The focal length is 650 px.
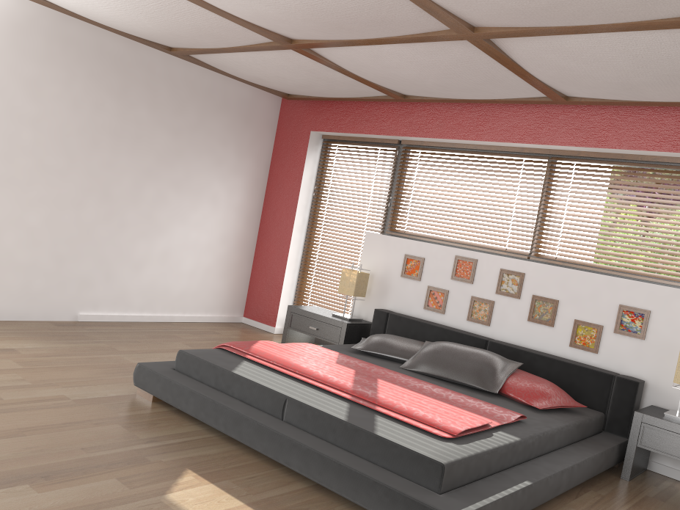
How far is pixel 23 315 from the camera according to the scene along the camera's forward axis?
5160 millimetres

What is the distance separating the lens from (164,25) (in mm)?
4382

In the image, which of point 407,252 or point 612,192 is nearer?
point 612,192

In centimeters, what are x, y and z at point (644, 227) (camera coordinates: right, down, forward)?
(218, -19, 471)

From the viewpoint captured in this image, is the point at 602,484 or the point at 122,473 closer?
the point at 122,473

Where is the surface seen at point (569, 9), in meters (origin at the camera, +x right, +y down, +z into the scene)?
(1.03, -1.10, 2.94)

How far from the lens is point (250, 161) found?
6709 mm

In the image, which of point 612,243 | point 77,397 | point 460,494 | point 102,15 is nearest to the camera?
point 460,494

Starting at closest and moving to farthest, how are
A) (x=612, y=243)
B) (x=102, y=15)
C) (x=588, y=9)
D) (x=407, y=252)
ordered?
1. (x=588, y=9)
2. (x=102, y=15)
3. (x=612, y=243)
4. (x=407, y=252)

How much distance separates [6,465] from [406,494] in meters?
1.62

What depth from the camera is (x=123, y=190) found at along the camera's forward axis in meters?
5.66

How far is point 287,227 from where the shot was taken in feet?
21.9

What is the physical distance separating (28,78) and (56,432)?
3033 mm

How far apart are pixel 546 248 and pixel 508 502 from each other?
8.93 feet

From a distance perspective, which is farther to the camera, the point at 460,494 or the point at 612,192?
the point at 612,192

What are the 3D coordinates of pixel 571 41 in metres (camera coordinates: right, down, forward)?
(1.20, -1.11, 3.42)

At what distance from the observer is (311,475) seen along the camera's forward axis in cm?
292

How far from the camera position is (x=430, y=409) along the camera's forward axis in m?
3.33

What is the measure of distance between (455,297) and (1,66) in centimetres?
387

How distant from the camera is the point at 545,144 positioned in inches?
198

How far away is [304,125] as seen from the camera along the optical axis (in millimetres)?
6664

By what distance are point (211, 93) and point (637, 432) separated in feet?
15.0

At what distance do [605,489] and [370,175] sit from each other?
11.6 ft
